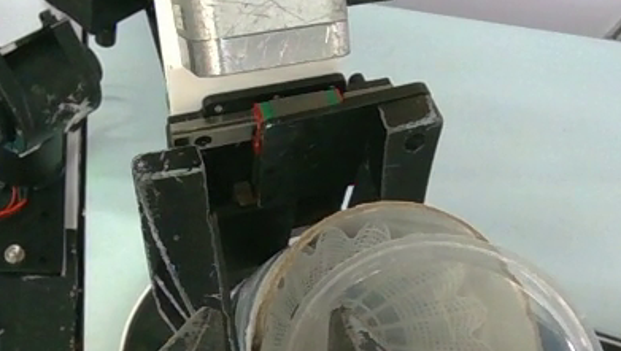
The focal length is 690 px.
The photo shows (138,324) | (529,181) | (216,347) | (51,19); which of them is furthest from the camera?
(529,181)

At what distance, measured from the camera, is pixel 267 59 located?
182 mm

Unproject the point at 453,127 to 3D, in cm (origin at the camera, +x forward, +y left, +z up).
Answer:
(74.6, -15.1, 4.9)

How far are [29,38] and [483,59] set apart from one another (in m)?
0.55

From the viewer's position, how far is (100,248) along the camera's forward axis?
538 millimetres

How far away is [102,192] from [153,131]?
83 mm

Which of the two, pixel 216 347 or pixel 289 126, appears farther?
pixel 289 126

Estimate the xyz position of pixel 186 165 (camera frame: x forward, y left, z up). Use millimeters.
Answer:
(211, 38, 3)

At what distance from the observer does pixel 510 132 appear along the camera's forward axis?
0.77 metres

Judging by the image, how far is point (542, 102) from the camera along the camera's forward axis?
820mm

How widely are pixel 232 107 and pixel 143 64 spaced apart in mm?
461

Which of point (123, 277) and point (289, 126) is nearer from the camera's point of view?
point (289, 126)

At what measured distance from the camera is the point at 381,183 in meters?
0.24

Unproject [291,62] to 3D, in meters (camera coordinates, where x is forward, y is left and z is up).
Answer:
(0.185, 0.005, 0.030)

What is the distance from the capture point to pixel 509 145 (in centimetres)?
75.9

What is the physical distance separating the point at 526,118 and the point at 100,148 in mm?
472

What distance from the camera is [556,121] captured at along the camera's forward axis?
2.653ft

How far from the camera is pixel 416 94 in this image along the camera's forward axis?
23.6 cm

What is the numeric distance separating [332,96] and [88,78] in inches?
11.42

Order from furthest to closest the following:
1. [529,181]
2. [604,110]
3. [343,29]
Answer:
[604,110], [529,181], [343,29]

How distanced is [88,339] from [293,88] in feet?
1.11

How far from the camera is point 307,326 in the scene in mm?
139

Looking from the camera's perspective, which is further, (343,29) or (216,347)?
(343,29)
